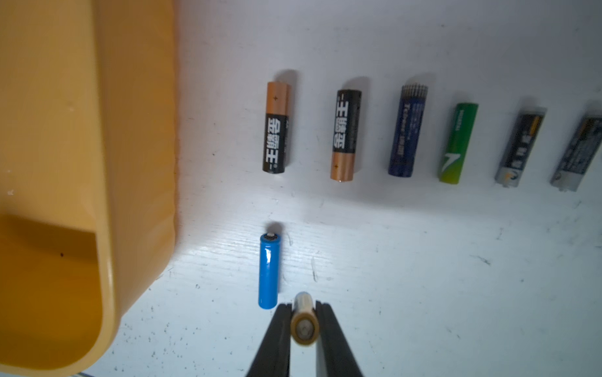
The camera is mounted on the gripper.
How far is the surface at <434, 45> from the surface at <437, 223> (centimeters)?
Roughly 9.8 cm in a straight line.
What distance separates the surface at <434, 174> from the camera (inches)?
5.4 in, roughly.
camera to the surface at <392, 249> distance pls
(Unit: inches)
Close to 5.9 in.
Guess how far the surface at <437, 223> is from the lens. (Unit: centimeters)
14.4 cm.
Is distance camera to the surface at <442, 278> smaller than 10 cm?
no
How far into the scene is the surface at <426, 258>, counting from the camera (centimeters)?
That's 14.9 cm.
